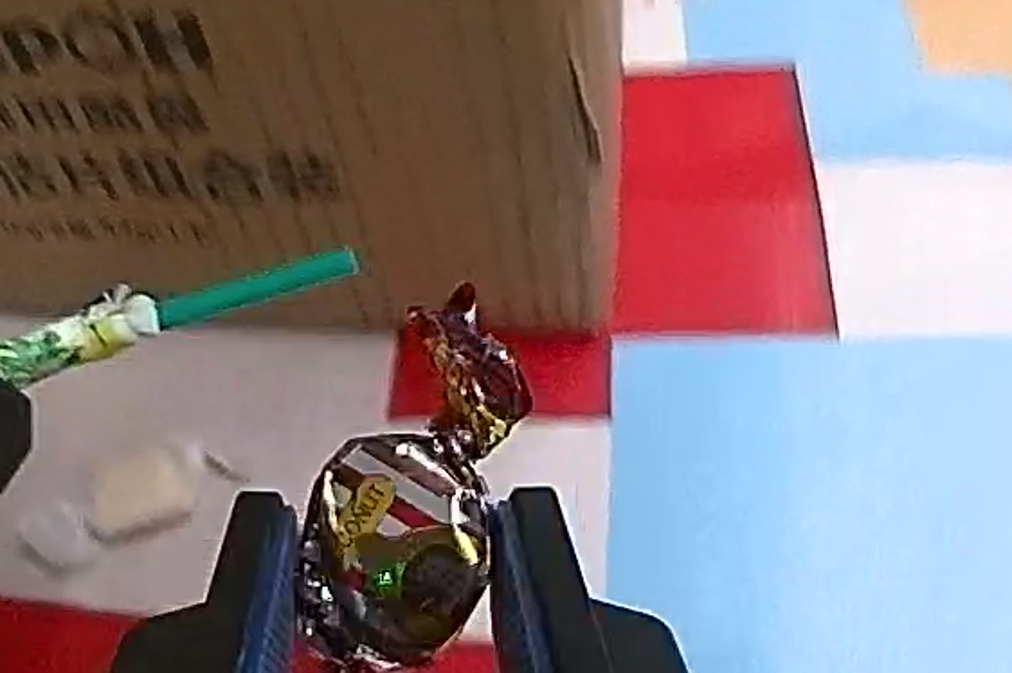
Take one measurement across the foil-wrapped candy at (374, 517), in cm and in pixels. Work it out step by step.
Actual size ~ 1.9 cm
Opposite edges: (309, 502), (489, 544)
Size in pixels = sqrt((489 - 309)**2 + (544 - 502)**2) = 185 px
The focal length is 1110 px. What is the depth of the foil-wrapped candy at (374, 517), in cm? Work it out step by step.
Depth = focal length * actual size / size in pixels = 1110 * 1.9 / 185 = 11.4 cm
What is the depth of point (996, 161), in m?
0.24
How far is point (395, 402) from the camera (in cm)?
23.3
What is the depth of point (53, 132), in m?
0.20
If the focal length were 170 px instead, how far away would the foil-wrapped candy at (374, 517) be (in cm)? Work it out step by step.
Depth = focal length * actual size / size in pixels = 170 * 1.9 / 185 = 1.7 cm
